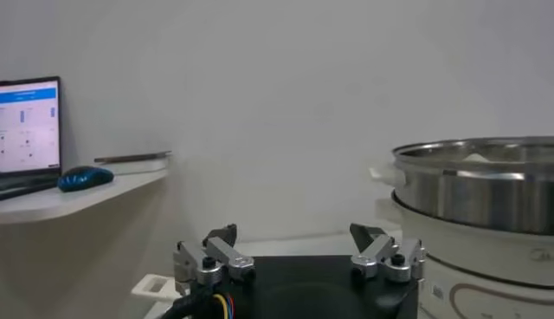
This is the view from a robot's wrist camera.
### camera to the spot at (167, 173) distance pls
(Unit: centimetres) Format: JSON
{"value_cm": 68.2}

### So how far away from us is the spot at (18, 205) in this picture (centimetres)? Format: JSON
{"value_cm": 40.3}

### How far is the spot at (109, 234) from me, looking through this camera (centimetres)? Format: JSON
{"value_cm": 74.0}

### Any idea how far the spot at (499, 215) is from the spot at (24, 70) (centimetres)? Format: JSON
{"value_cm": 98.6}

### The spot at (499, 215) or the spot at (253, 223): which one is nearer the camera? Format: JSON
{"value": "spot at (499, 215)"}

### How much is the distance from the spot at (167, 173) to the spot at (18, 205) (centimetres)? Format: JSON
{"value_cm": 30.1}

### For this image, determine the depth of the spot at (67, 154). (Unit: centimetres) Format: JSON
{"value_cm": 71.4}

